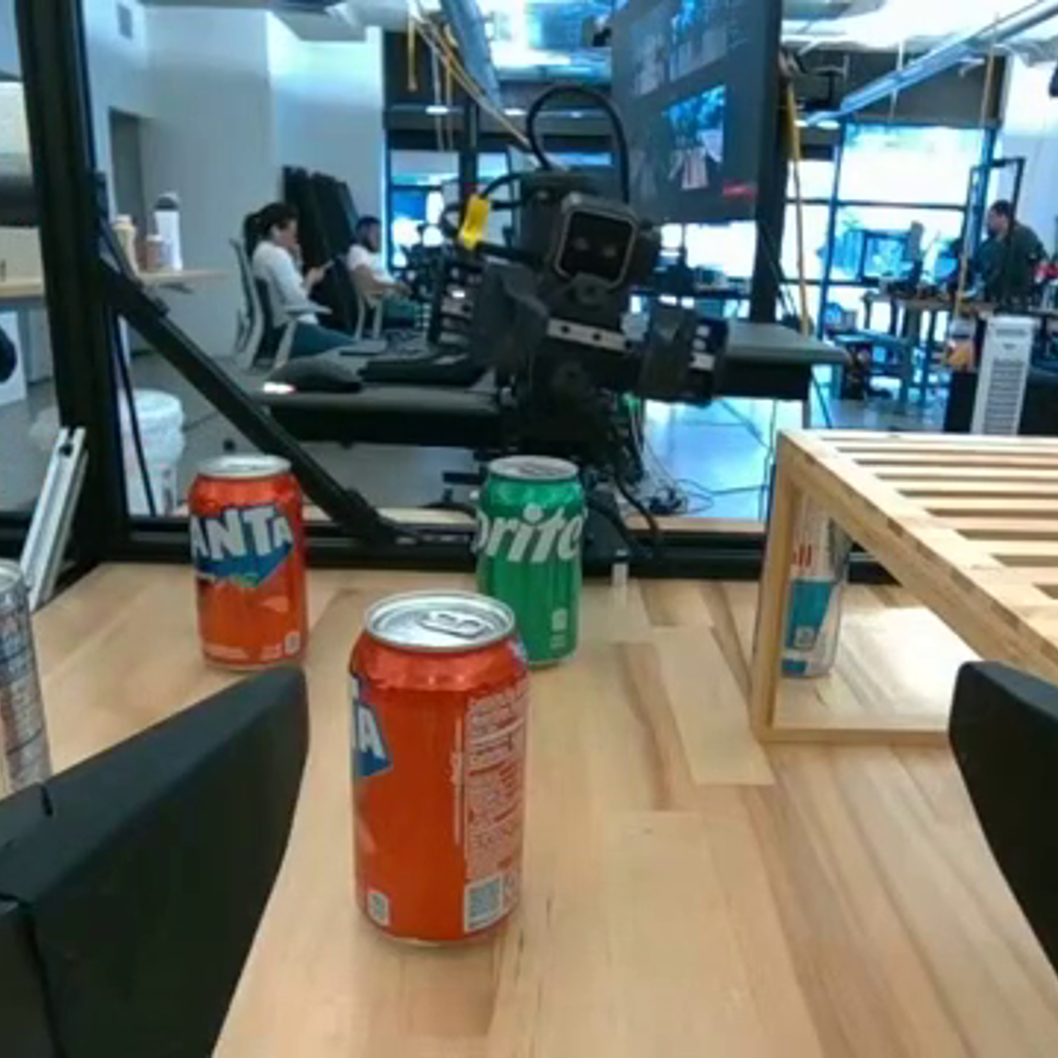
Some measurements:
> In a depth map where nearer surfaces are rendered brighter, which of the green can @ (530, 539) or the red can @ (436, 659) would appear darker?
The green can.
> In the OpenGL convention, where the camera looks down the negative z axis, which object has a z value nearer to zero, the green can @ (530, 539) or the red can @ (436, 659)?
The red can.
